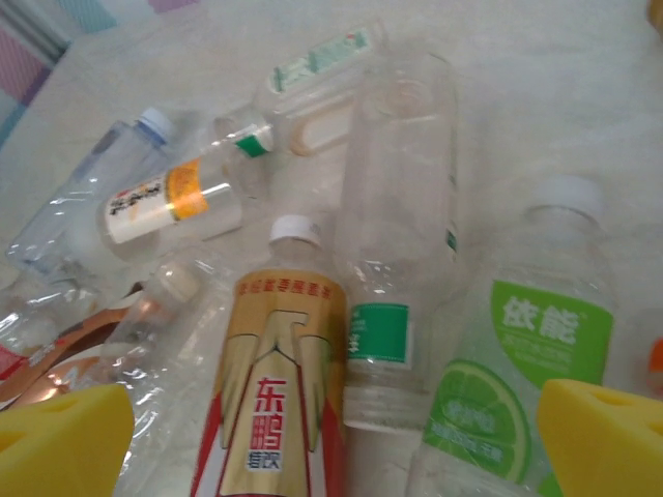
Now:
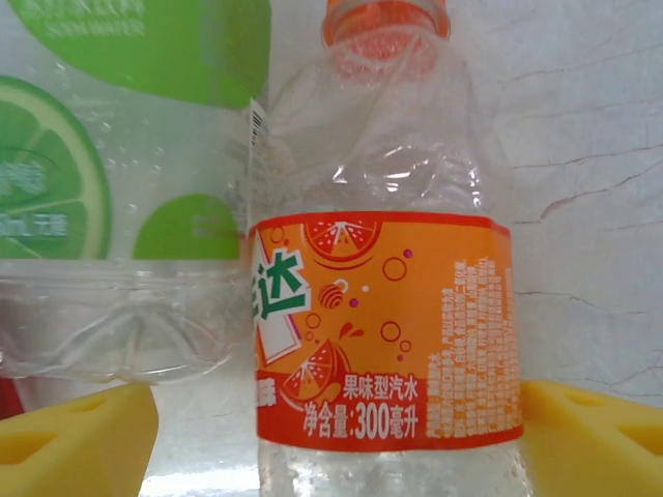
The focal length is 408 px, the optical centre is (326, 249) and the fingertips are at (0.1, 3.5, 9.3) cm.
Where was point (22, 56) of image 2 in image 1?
[497, 361]
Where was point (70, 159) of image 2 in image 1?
[512, 423]
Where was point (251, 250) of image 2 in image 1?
out of view
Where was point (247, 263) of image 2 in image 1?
out of view
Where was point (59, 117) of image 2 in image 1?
[511, 400]
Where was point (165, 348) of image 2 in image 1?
out of view
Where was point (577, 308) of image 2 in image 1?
out of view
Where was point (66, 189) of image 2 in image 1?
[505, 437]
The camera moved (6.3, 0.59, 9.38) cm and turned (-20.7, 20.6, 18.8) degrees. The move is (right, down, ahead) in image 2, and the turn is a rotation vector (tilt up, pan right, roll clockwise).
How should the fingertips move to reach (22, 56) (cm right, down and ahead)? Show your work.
Same point in image 1: (497, 361)
Lens distortion: small
Without the rotation = (497, 361) rotated by (20.7, -20.6, -18.8) degrees = (342, 177)
Parallax in x = 342 - 22 = 320 px
Pixels from centre = 342 - 326 = 16 px
Depth = (focal length * move right - pixels from centre * move ahead) / parallax = (408 * 6.3 - 16 * 9.38) / 320 = (2570.4 - 150.08) / 320 = 2420.32 / 320 = 7.6 cm
Right of the camera = (x - centre x) * depth / focal length = (22 - 326) * 7.6 / 408 = -5.7 cm
Down from the camera = (y - centre y) * depth / focal length = (56 - 249) * 7.6 / 408 = -3.6 cm
From the fingertips = (right, down, depth) - fingertips = (-5.7, -3.6, 7.6) - (0.1, 3.5, 9.3) = (-5.8, -7.1, -1.7) cm
If I closed now, would that point be between the fingertips? no
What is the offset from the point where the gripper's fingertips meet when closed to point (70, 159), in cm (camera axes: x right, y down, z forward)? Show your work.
Same point in image 1: (512, 423)
Lens distortion: small
Without the rotation = (512, 423) rotated by (20.7, -20.6, -18.8) degrees = (365, 223)
Parallax in x = 365 - 70 = 295 px
Pixels from centre = 365 - 326 = 39 px
Depth = (focal length * move right - pixels from centre * move ahead) / parallax = (408 * 6.3 - 39 * 9.38) / 295 = (2570.4 - 365.82) / 295 = 2204.58 / 295 = 7.5 cm
Right of the camera = (x - centre x) * depth / focal length = (70 - 326) * 7.5 / 408 = -4.7 cm
Down from the camera = (y - centre y) * depth / focal length = (159 - 249) * 7.5 / 408 = -1.7 cm
From the fingertips = (right, down, depth) - fingertips = (-4.7, -1.7, 7.5) - (0.1, 3.5, 9.3) = (-4.8, -5.2, -1.8) cm
If I closed now, would that point be between the fingertips? no
